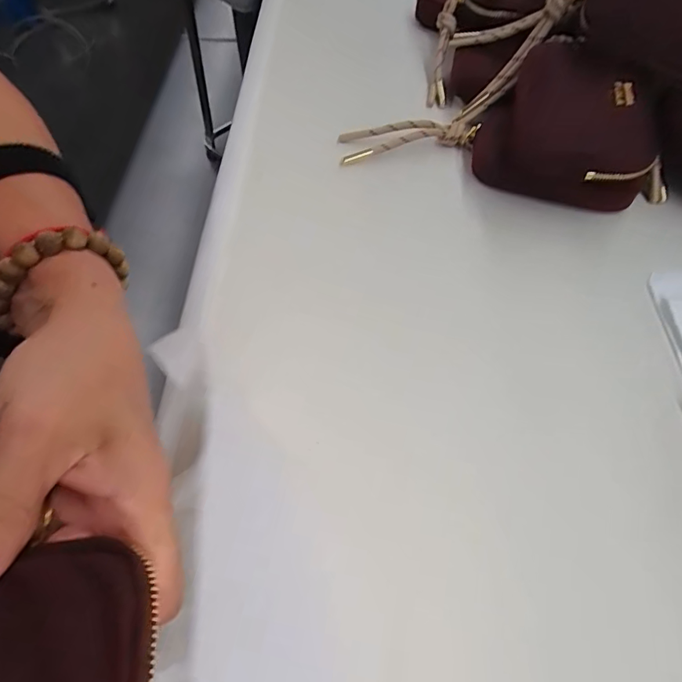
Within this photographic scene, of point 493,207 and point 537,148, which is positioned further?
point 493,207

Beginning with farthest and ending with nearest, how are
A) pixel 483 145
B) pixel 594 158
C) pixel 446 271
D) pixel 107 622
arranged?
pixel 446 271, pixel 483 145, pixel 594 158, pixel 107 622

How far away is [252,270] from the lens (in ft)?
1.226

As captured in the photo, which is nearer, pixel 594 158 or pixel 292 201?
pixel 594 158

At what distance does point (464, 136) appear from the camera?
0.343 metres

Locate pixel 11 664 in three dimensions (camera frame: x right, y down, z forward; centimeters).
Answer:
(-8.4, 8.3, 11.7)

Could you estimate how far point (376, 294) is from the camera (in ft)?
1.250

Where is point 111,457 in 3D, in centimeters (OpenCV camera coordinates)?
(-7.8, 3.9, 15.5)

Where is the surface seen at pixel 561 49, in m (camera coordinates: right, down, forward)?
(0.159, -0.210, 0.331)

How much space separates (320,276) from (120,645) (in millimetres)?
293

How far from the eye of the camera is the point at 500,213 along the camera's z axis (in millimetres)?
335

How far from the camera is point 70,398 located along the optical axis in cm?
15.1

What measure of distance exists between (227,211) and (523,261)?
224 mm

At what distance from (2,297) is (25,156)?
0.076m

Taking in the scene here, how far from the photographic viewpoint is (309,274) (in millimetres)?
380

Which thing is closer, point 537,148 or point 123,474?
point 123,474

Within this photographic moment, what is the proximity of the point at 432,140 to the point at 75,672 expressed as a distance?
356 millimetres

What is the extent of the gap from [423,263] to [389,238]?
0.034 meters

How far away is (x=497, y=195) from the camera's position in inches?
13.06

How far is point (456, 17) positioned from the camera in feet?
1.235

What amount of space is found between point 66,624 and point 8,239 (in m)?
0.167

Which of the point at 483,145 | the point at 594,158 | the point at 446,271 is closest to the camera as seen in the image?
the point at 594,158

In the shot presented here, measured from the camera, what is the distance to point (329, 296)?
38.9cm
